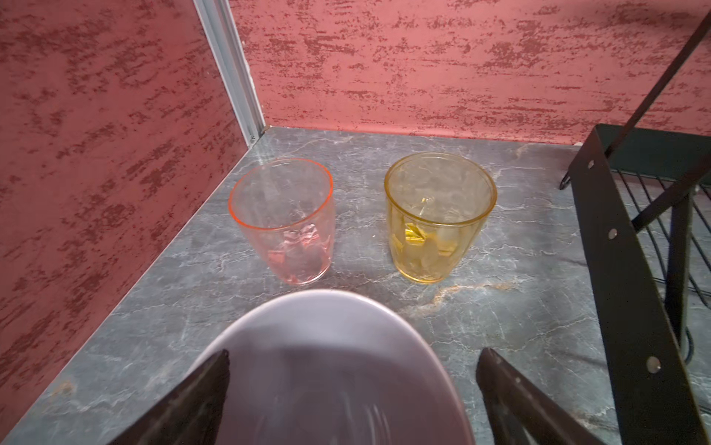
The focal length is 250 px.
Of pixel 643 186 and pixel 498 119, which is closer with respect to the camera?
pixel 643 186

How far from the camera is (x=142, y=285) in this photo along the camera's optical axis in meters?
0.257

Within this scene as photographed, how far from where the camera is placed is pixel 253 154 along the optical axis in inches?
16.06

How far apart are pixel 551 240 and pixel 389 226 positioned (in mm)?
187

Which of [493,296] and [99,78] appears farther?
[99,78]

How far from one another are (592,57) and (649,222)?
0.897ft

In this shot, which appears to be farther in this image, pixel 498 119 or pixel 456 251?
pixel 498 119

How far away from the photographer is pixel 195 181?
0.391 meters

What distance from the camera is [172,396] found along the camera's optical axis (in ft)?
0.235

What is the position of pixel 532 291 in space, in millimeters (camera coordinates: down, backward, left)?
(60, -228, -164)

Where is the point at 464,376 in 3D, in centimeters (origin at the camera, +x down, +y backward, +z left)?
(10.9, -18.7, -8.4)

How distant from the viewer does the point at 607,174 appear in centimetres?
21.9

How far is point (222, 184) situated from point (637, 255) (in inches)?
16.90

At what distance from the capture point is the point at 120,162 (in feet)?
0.933

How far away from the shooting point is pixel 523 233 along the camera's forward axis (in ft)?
0.892

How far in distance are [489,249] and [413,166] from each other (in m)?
0.122

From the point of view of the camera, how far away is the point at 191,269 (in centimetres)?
26.8
